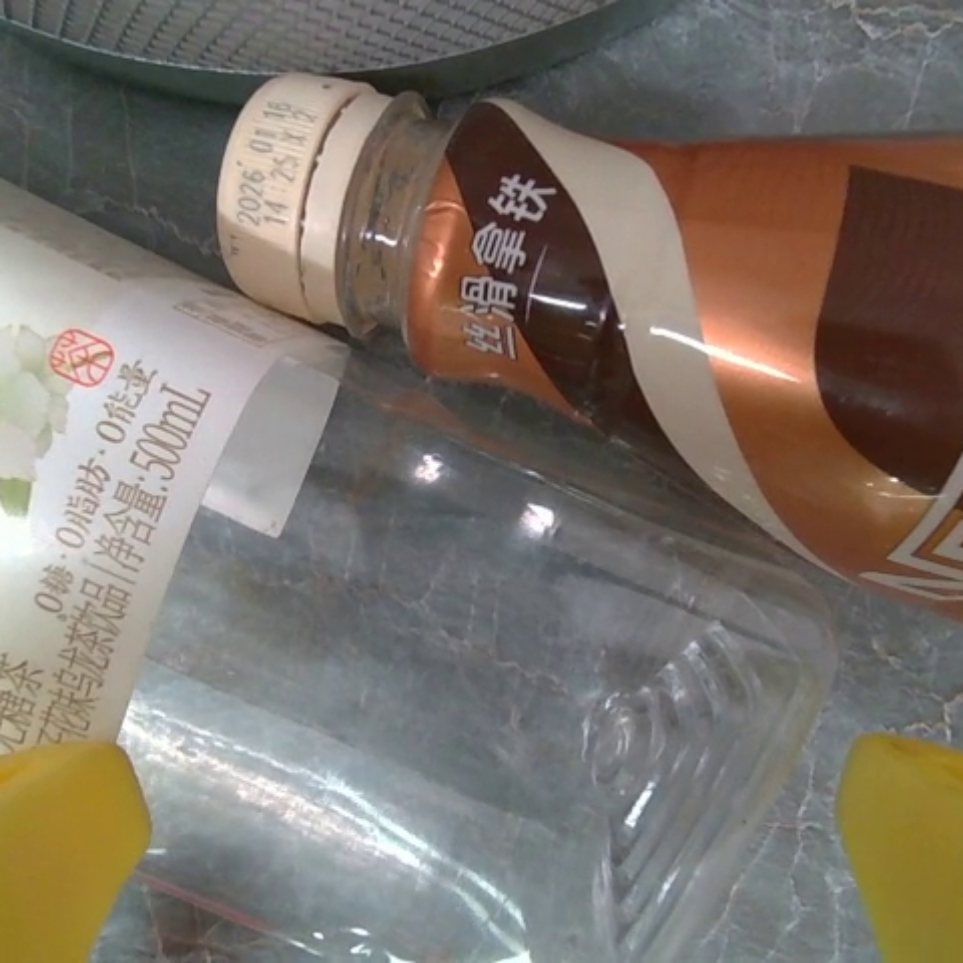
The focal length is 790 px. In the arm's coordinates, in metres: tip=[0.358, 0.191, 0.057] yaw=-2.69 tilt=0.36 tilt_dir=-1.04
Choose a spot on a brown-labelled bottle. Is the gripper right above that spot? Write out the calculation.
Brown-labelled bottle: pixel (793, 301)
Spot straight below the gripper: (488, 658)
Offset right in the picture: about 0.032 m
Offset up in the picture: about 0.055 m
Picture right, in the arm's axes = (cos(yaw), sin(yaw)) = (cos(-2.69), sin(-2.69)) = (-0.900, -0.436)
Picture up, in the arm's axes = (-sin(yaw), cos(yaw)) = (0.436, -0.900)
Move = offset right * picture right + offset up * picture up = 0.032 * (-0.900, -0.436) + 0.055 * (0.436, -0.900) = (-0.005, -0.063) m
Target = tip + move = (0.358, 0.191) + (-0.005, -0.063) = (0.353, 0.128) m
Distance to move = sqrt((-0.005)^2 + (-0.063)^2) = 0.063 m
Lined up (within 0.02 m)? 0.063 >= 0.02, so no
